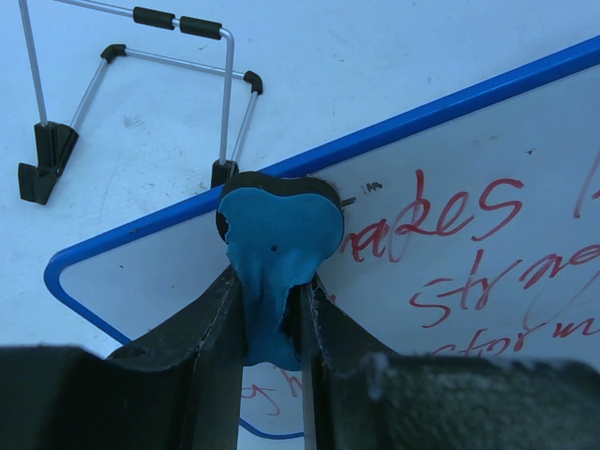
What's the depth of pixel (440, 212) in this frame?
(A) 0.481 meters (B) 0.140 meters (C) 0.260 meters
B
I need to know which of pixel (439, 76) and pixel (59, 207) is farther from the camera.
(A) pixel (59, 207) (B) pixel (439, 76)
B
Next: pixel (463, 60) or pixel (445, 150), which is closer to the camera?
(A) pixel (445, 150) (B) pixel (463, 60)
A
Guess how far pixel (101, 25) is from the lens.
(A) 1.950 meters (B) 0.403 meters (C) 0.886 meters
B
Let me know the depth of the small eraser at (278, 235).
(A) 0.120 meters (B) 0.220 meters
A
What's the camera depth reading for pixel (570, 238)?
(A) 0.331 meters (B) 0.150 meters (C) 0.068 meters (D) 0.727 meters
B
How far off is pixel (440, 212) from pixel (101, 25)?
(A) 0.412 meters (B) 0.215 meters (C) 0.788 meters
A
